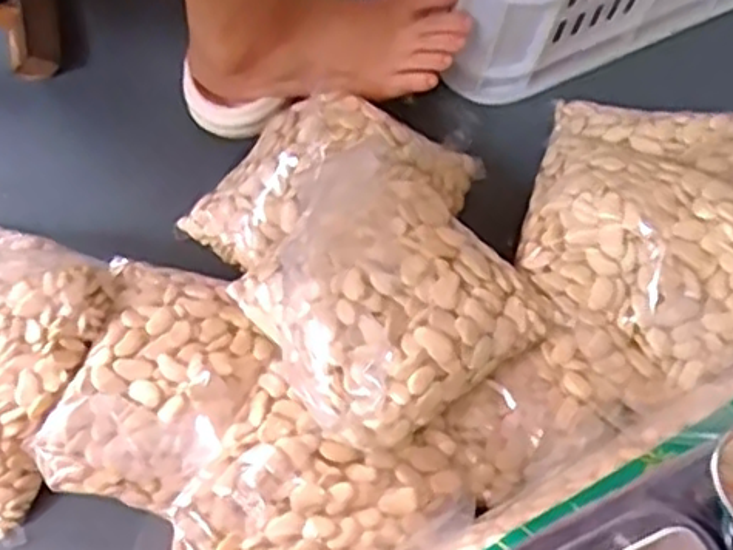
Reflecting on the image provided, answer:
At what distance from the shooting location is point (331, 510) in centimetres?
52.6

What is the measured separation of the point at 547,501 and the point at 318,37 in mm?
351

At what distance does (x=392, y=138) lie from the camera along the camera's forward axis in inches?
24.02

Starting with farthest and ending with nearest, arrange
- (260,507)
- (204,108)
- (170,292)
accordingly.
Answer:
1. (204,108)
2. (170,292)
3. (260,507)

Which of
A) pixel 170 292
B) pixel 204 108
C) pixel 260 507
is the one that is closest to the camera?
pixel 260 507

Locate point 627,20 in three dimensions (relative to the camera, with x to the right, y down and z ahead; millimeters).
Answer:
(206, -201, 702)

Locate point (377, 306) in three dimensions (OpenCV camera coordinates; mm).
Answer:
(7, 20, 539)

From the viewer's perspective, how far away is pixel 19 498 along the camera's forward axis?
22.31 inches

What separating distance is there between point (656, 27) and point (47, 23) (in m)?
0.491

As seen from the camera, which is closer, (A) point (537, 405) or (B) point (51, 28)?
(A) point (537, 405)

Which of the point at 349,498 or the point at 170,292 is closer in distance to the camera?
the point at 349,498

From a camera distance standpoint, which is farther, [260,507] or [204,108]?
[204,108]

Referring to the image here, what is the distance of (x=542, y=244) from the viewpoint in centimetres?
58.5

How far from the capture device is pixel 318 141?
603mm

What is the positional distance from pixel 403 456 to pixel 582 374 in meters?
0.127

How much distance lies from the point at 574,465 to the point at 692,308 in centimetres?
13.0

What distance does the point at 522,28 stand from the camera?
2.110ft

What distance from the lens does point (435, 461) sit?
1.845 feet

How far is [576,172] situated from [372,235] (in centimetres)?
15.0

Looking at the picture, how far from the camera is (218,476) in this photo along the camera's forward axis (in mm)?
539

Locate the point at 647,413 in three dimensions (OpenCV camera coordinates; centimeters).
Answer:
(17.8, 8.8, 56.4)

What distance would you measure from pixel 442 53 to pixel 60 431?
373 mm

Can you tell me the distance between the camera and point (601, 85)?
73.7 cm
